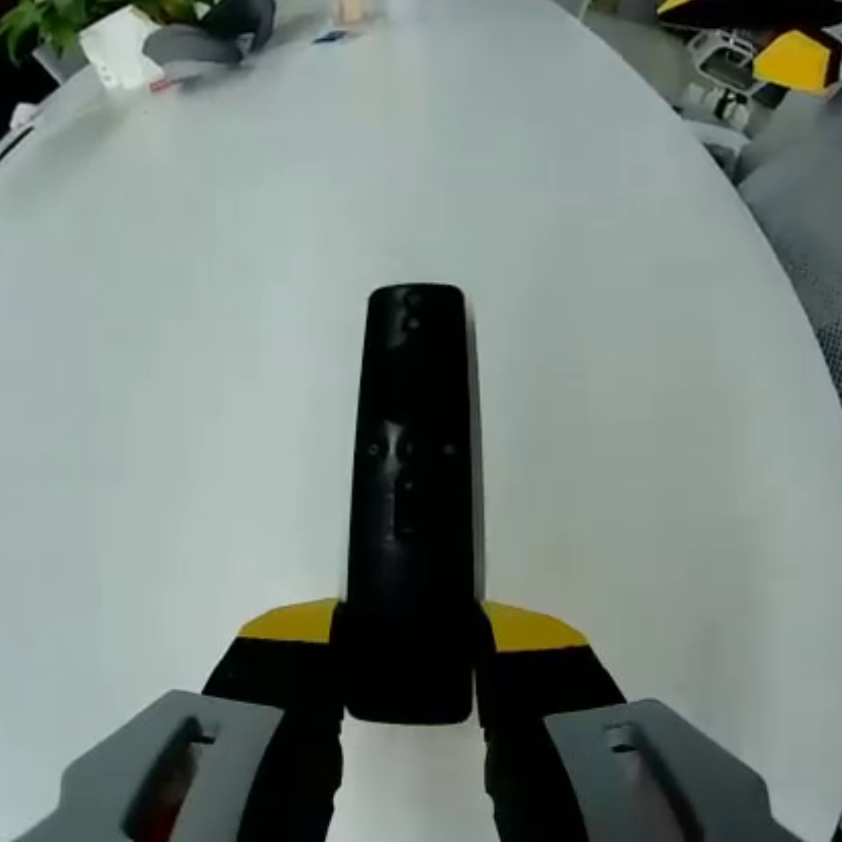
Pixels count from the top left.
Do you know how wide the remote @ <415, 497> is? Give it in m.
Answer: Approx. 0.034 metres.
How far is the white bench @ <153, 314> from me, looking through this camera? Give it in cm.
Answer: Approx. 17.9 centimetres.
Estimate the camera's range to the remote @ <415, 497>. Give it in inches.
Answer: Approx. 4.6 inches.
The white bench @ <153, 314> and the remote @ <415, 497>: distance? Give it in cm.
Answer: Approx. 15.8 centimetres.
